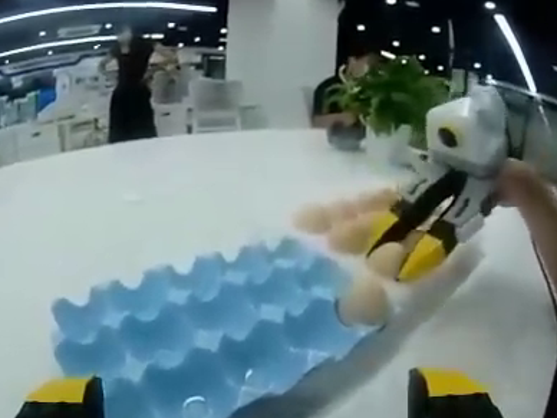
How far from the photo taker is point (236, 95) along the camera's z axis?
3.02m

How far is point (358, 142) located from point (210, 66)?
12.808ft

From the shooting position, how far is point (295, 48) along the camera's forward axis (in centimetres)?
313.2

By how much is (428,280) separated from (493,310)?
8.7 cm

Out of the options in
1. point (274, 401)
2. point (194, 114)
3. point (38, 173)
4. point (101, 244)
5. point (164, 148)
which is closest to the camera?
point (274, 401)

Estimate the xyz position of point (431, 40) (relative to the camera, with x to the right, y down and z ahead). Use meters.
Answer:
(2.189, -2.385, 3.430)

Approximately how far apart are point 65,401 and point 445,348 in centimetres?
26.6

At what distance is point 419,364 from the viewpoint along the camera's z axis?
0.20 m

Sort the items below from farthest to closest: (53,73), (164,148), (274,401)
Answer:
(53,73), (164,148), (274,401)

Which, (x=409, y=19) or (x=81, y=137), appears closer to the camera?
(x=81, y=137)

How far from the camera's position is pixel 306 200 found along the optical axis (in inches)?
20.05

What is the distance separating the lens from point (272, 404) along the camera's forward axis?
0.16 m

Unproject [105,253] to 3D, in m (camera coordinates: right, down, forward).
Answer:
(-0.198, 0.049, 0.307)

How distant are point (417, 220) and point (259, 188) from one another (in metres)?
0.32

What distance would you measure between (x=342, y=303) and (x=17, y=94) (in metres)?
5.38

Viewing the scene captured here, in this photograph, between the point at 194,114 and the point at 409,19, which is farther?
the point at 409,19

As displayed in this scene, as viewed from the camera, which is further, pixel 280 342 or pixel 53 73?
pixel 53 73

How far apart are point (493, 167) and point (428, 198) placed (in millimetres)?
78

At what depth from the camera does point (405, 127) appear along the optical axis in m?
0.82

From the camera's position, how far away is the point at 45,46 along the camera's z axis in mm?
3161

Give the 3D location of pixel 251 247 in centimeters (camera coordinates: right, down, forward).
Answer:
(-2.5, 3.6, 28.3)

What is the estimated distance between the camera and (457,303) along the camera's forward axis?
27.0cm

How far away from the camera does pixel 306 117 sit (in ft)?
11.12
